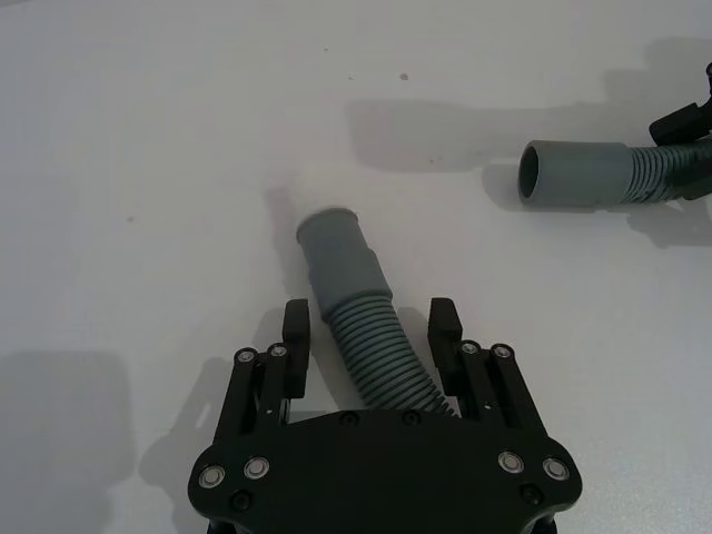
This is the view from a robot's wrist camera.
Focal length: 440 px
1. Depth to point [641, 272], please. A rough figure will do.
Point [641, 272] appears at a camera distance of 168 mm.
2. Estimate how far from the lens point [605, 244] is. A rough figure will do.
Along the camera's viewing axis, point [605, 244] is 171 mm out.
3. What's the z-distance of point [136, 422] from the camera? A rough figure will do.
Point [136, 422] appears at a camera distance of 123 mm.
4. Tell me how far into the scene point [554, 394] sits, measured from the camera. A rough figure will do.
Looking through the camera, point [554, 394] is about 141 mm away.
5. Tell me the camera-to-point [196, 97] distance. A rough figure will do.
Point [196, 97] lies at roughly 182 mm from the camera.
